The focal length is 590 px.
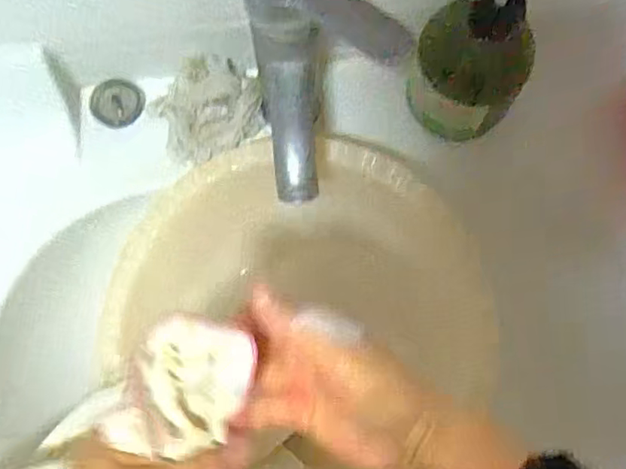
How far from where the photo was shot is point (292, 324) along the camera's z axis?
0.921 feet

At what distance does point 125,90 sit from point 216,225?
0.447ft

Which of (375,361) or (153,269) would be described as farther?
(153,269)

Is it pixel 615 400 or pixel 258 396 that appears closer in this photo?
pixel 258 396

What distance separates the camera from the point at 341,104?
0.49 metres

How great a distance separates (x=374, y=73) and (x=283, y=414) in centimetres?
29.4

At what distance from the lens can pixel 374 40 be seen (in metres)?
0.48

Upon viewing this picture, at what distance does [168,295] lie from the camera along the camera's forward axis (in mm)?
487

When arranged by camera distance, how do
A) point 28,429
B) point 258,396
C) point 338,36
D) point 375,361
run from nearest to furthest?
point 375,361
point 258,396
point 28,429
point 338,36

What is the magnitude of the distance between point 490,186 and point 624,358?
173 millimetres

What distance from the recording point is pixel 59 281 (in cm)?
46.9

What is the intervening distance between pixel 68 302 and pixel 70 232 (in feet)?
0.18

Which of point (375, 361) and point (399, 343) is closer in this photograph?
point (375, 361)

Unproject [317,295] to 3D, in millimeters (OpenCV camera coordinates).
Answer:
(4, 52, 509)

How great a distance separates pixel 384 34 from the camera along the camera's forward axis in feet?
1.58

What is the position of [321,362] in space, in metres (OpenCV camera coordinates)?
(0.004, 0.062, 0.282)

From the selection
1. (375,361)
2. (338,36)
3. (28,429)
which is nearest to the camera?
(375,361)

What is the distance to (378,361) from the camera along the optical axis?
28.4cm

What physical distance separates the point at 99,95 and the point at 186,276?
165 mm

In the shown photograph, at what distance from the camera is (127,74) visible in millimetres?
495

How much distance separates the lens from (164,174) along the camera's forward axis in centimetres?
49.0

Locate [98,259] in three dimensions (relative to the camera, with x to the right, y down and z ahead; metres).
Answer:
(-0.173, 0.020, 0.475)

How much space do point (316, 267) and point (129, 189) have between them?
171 millimetres
